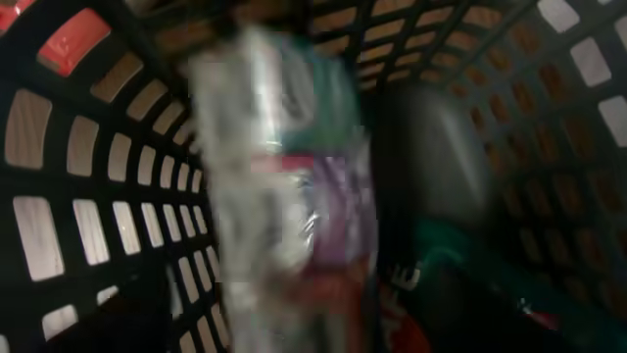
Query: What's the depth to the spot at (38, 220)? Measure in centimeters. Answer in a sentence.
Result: The spot at (38, 220) lies at roughly 27.2 cm from the camera.
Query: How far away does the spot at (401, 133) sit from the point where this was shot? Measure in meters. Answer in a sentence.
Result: Looking through the camera, the spot at (401, 133) is about 0.273 m away.
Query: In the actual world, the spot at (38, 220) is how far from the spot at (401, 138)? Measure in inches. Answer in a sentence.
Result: The actual distance between the spot at (38, 220) and the spot at (401, 138) is close to 12.6 in.
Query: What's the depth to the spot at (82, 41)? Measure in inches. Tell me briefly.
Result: The spot at (82, 41) is at a depth of 10.8 in.
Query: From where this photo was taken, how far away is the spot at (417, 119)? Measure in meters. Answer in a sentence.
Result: The spot at (417, 119) lies at roughly 0.273 m from the camera.
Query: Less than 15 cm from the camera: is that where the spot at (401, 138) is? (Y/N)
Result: N
